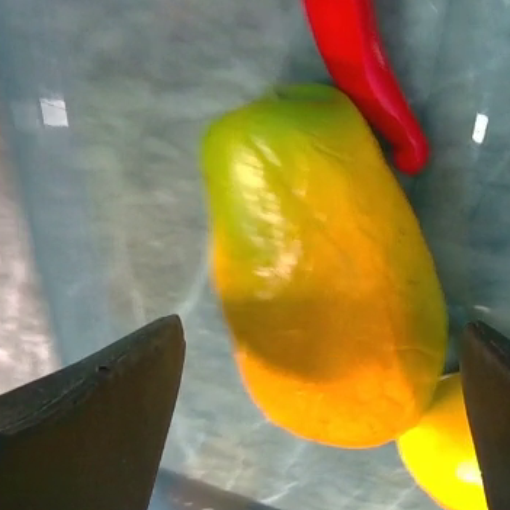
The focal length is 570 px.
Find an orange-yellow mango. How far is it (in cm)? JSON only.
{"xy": [321, 292], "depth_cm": 14.2}
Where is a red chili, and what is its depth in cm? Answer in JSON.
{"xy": [349, 16], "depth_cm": 14.3}
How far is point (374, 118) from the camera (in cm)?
16.1
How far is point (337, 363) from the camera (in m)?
0.148
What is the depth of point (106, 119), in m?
0.209
